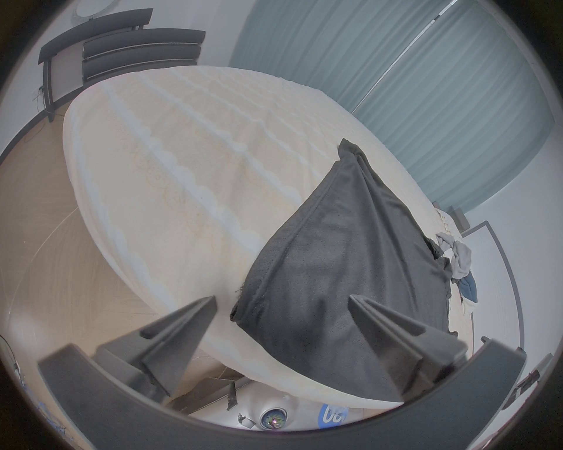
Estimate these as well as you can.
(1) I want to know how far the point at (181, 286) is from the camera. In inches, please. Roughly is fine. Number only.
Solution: 3
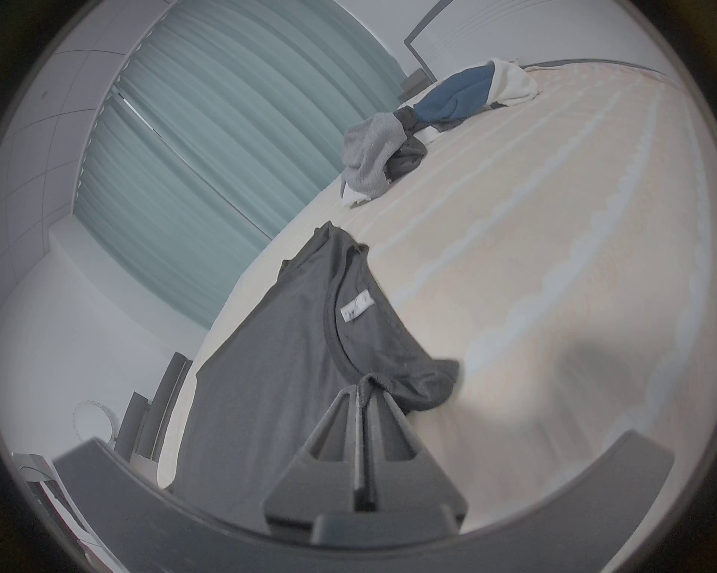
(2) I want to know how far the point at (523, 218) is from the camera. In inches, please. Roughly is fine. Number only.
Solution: 4
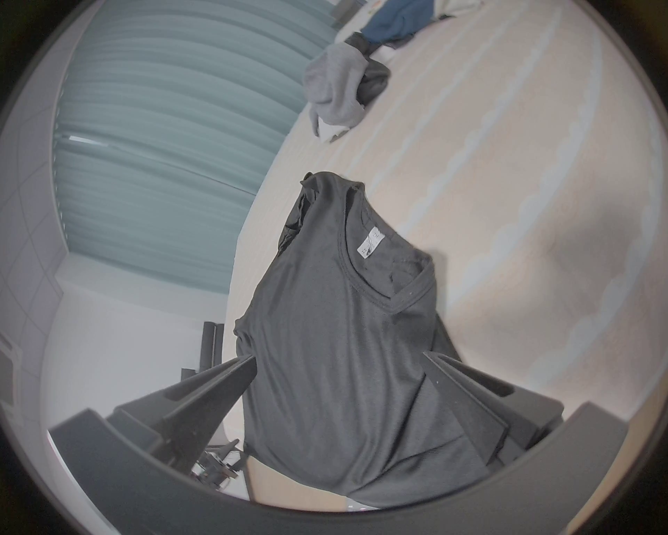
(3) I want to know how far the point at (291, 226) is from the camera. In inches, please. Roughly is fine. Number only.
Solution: 13
